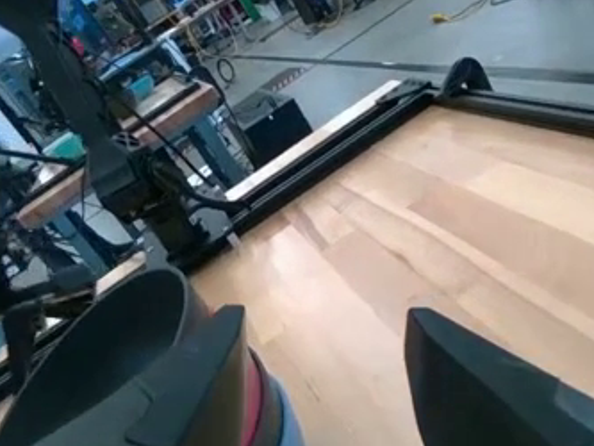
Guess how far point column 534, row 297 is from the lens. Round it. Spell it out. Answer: thirty-nine centimetres
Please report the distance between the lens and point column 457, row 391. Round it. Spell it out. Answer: eight centimetres
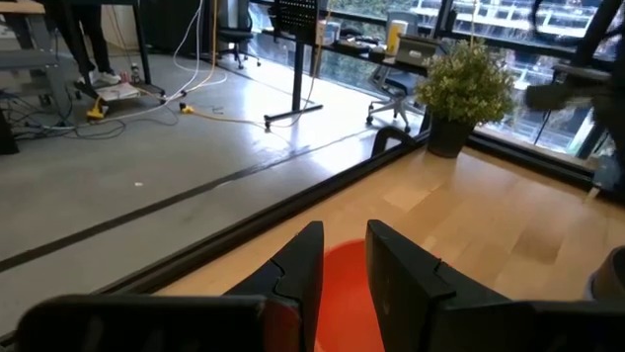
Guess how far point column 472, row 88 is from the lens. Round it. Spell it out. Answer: fifty-five centimetres
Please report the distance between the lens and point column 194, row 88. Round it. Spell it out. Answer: three hundred ninety centimetres
